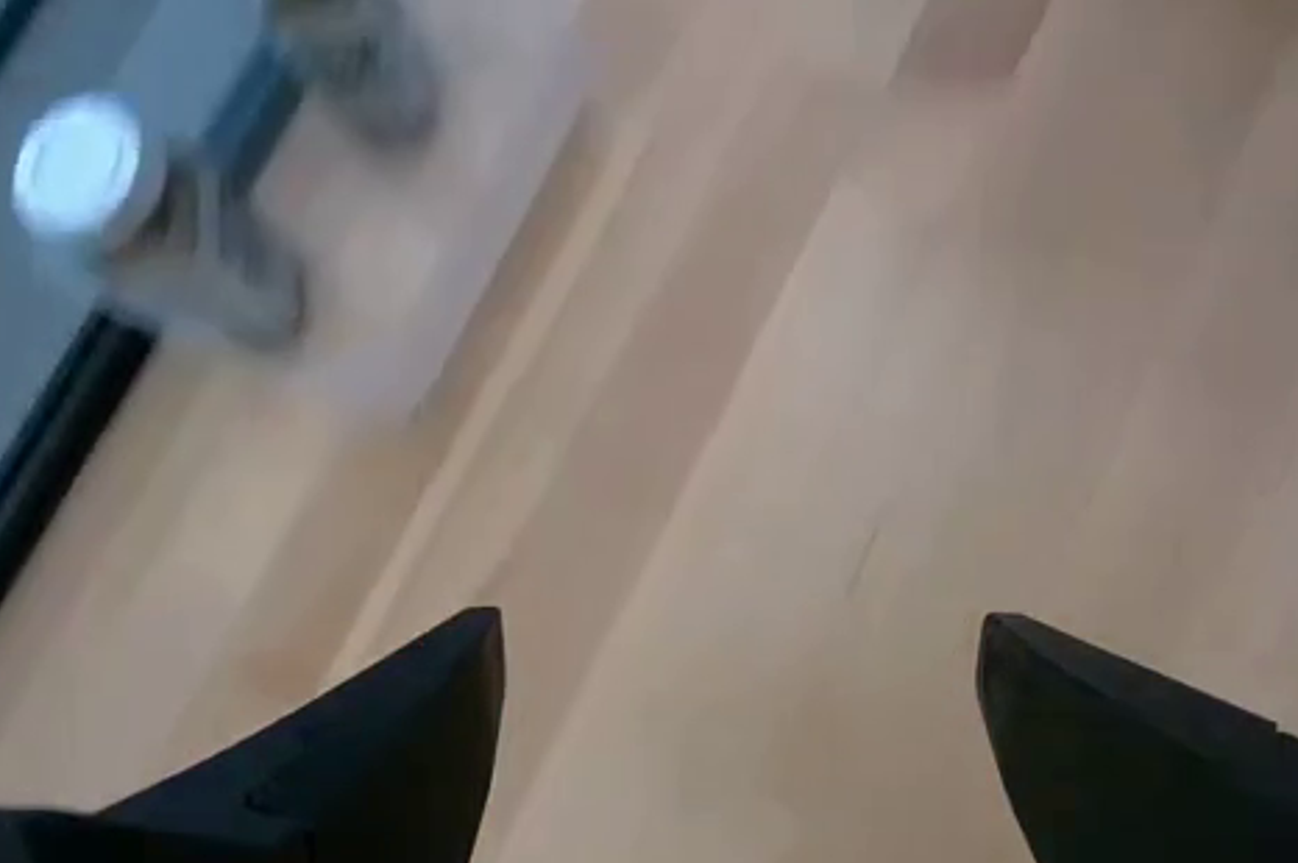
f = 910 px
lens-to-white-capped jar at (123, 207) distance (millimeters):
284
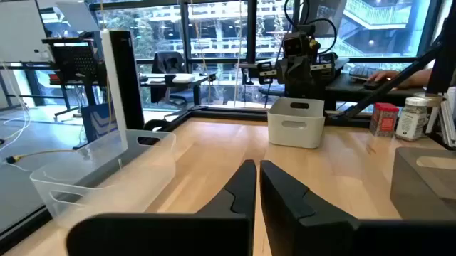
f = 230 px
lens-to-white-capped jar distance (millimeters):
564
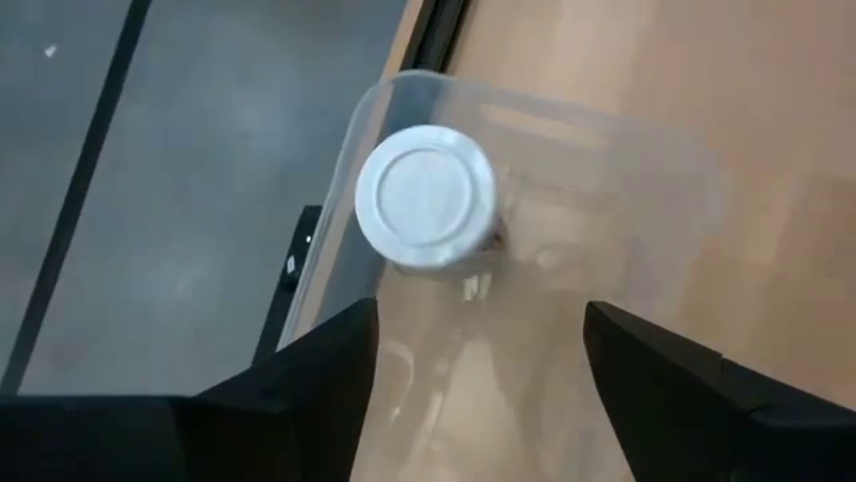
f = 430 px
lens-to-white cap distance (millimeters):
128
